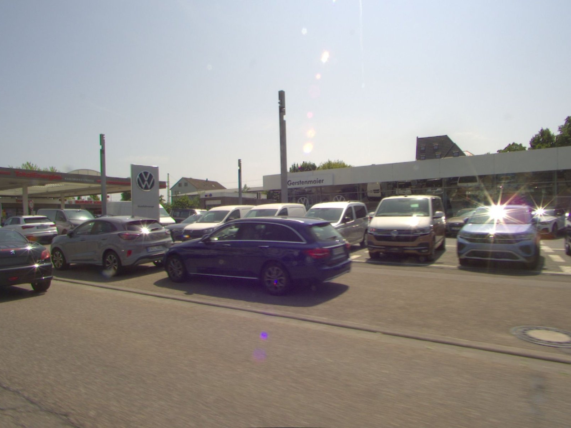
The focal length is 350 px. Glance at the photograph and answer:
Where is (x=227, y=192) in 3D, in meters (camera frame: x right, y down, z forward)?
(-9.09, -3.30, 54.65)

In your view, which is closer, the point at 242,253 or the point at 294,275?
the point at 294,275

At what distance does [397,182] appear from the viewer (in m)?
24.1

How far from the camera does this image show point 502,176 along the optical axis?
69.0 ft

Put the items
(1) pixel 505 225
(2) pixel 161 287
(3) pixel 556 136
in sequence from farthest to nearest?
(3) pixel 556 136 → (1) pixel 505 225 → (2) pixel 161 287

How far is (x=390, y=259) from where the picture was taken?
10.7 metres

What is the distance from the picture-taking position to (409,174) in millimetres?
22746

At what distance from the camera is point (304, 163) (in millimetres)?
77818

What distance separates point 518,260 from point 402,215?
10.6 feet

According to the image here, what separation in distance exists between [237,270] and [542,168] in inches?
762

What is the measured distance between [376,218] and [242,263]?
5375 mm

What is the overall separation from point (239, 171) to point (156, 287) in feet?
111

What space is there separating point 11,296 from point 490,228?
439 inches

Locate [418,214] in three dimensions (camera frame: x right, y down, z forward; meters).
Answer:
(3.99, 0.02, 10.50)

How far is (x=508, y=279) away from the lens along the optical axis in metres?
7.76

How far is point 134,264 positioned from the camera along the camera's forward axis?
910cm

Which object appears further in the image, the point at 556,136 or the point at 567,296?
the point at 556,136

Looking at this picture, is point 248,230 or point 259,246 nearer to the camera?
point 259,246

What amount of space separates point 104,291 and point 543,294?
884 centimetres

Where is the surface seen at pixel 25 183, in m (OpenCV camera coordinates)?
(-27.97, -3.12, 37.67)

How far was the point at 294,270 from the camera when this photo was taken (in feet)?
21.2

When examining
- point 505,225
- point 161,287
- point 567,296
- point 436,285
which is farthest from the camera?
point 505,225

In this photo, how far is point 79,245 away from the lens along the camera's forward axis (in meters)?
10.00
